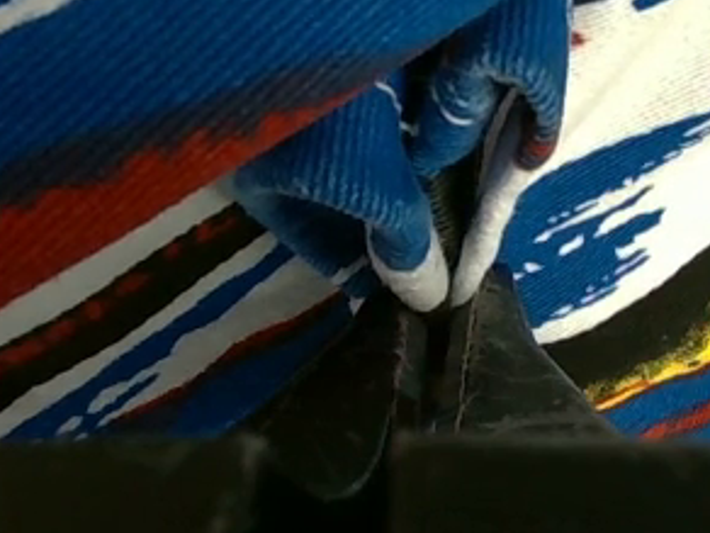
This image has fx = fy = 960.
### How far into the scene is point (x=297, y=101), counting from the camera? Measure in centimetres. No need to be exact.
8 cm

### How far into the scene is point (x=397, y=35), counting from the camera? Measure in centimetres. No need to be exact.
8 cm

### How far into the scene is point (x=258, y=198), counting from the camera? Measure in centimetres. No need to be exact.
11 cm

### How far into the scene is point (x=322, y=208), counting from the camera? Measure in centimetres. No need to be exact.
11 cm

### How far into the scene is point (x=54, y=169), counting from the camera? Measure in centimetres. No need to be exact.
8 cm

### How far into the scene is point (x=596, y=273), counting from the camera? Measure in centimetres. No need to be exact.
15 cm

